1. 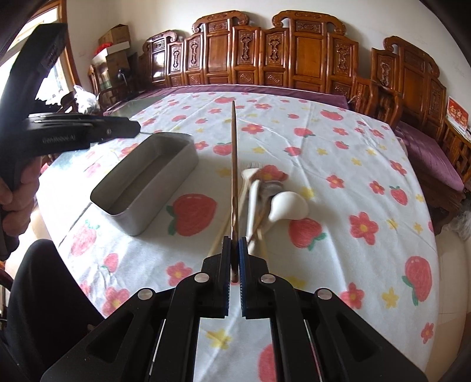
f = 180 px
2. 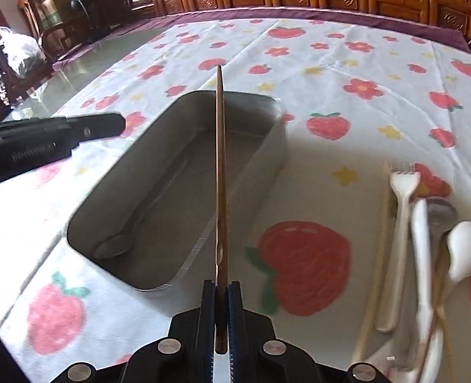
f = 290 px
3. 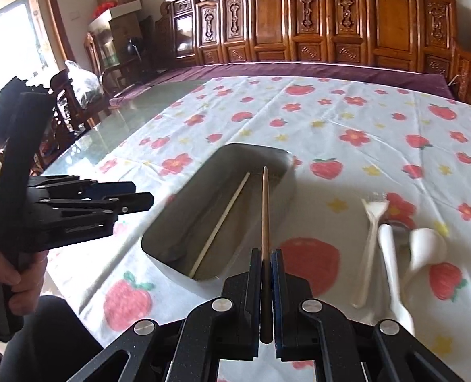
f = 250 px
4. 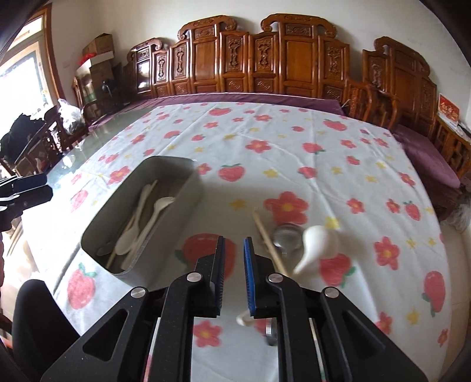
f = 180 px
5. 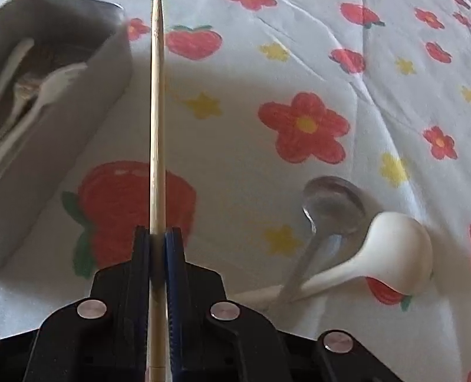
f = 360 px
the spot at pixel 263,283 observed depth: 19.8 centimeters
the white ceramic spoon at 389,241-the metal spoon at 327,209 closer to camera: The white ceramic spoon
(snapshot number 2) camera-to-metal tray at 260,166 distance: 22.5 centimeters
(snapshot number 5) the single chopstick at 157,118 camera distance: 14.0 centimeters
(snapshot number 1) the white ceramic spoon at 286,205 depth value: 23.3 centimeters
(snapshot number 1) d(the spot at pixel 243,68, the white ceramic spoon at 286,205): 132.5 centimeters
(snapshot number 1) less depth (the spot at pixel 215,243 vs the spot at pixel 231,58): The spot at pixel 215,243
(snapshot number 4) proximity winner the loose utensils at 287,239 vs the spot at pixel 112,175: The loose utensils at 287,239
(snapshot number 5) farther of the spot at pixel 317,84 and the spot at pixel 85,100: The spot at pixel 317,84
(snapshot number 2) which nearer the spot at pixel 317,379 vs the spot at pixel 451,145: The spot at pixel 317,379
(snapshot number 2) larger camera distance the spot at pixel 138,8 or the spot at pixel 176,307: The spot at pixel 138,8
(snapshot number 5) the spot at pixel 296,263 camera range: 20.6 centimeters
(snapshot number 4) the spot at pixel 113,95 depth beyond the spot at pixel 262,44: 40.6 centimeters
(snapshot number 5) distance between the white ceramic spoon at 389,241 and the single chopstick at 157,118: 14.4 centimeters
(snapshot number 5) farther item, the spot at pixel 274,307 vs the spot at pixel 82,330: The spot at pixel 274,307
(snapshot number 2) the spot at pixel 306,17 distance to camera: 93.1 centimeters
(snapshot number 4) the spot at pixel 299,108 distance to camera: 55.6 centimeters
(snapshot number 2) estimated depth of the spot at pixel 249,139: 30.9 centimeters
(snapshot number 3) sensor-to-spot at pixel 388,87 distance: 54.5 centimeters
